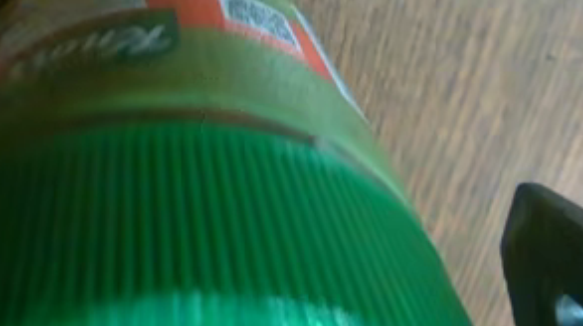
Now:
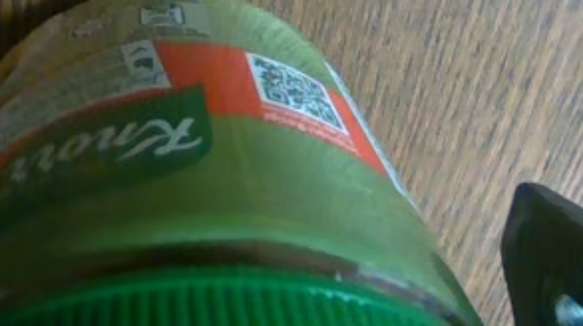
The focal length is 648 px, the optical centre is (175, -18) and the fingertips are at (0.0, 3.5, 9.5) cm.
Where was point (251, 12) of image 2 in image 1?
out of view
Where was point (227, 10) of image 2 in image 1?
out of view
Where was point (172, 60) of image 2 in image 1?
out of view
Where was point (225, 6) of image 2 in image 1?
out of view
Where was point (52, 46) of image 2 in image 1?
out of view
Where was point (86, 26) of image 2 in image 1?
out of view
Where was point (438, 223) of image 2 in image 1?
[406, 168]
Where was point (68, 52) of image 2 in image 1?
out of view
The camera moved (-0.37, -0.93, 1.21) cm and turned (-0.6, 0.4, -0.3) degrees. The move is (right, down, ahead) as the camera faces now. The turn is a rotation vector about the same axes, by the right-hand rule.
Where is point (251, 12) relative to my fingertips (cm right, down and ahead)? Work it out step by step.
Match in image 1: out of view, so can't triangulate
Estimated depth ≈ 9.7 cm
Right of the camera = (x − centre x) × depth / focal length = (251 − 175) × 9.7 / 648 = 1.1 cm
Down from the camera = (y − centre y) × depth / focal length = (12 − (-18)) × 9.7 / 648 = 0.4 cm
Offset = (right, down, depth) − fingertips = (1.1, 0.4, 9.7) − (0.0, 3.5, 9.5) = (1.1, -3.1, 0.2) cm
Between the fingers? no
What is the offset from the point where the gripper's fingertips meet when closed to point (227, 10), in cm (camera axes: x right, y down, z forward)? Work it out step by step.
Match in image 1: out of view, so can't triangulate
Estimated depth ≈ 9.5 cm
Right of the camera = (x − centre x) × depth / focal length = (227 − 175) × 9.5 / 648 = 0.8 cm
Down from the camera = (y − centre y) × depth / focal length = (10 − (-18)) × 9.5 / 648 = 0.4 cm
Offset = (right, down, depth) − fingertips = (0.8, 0.4, 9.5) − (0.0, 3.5, 9.5) = (0.8, -3.1, 0.0) cm
Between the fingers? no
